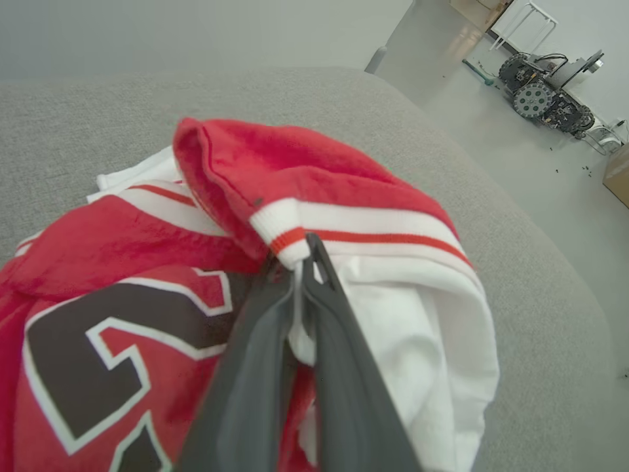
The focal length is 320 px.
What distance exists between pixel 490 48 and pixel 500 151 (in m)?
1.875

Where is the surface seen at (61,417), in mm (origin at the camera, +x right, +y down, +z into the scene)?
(-68, 49, 80)

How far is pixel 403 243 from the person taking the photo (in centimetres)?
10.9

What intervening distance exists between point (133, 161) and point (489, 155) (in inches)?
72.68

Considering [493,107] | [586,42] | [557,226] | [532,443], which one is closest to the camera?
[532,443]

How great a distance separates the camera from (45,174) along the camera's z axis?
153mm

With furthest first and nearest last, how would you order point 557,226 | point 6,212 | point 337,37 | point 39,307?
1. point 557,226
2. point 337,37
3. point 6,212
4. point 39,307

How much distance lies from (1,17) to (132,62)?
0.178 m

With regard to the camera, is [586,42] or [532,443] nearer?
[532,443]

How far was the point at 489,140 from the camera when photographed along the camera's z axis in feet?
5.895

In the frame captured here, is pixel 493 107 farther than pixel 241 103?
Yes

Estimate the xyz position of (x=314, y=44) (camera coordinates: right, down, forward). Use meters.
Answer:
(0.002, -0.451, 0.739)

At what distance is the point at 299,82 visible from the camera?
342 millimetres

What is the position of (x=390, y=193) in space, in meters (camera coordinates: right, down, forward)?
(0.026, -0.015, 0.114)

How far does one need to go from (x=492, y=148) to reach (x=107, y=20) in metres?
1.834

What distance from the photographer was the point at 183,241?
11.8cm

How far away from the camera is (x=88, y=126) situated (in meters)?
0.184

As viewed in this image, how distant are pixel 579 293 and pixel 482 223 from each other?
0.151m

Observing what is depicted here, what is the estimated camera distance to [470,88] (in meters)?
2.145

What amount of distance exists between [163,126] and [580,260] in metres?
1.780

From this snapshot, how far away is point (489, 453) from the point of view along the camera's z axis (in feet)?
0.643

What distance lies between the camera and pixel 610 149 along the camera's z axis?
263.8 centimetres

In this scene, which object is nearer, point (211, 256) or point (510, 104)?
point (211, 256)
